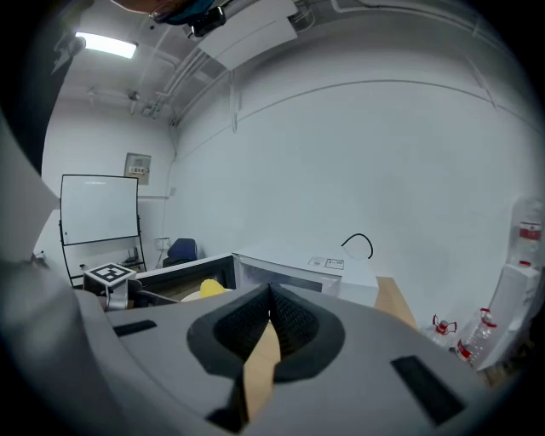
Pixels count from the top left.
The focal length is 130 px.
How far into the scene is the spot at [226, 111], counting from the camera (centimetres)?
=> The spot at [226, 111] sits about 121.0 cm away.
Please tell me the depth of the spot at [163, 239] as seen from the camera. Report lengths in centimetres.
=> Close to 184.6 cm.
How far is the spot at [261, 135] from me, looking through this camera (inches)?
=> It's about 38.3 in away.
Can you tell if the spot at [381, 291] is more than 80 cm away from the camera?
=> No.
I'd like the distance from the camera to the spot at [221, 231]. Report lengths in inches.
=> Looks like 48.2 in.
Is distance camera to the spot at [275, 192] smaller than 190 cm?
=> Yes.
